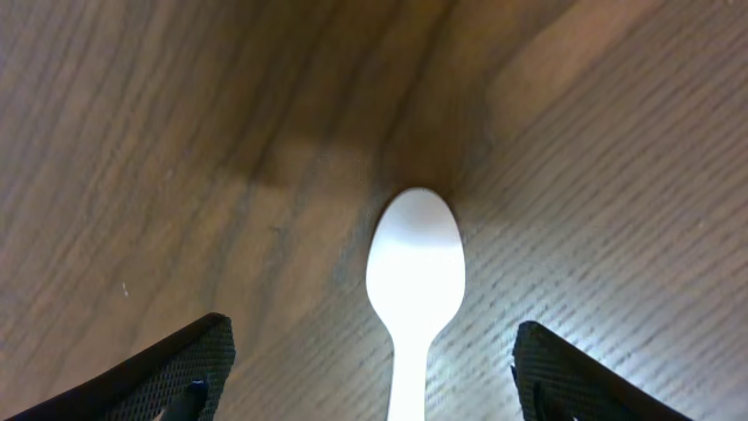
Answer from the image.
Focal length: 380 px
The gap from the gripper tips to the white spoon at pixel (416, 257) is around 46 mm.
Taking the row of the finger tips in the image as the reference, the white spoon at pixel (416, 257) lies above it.
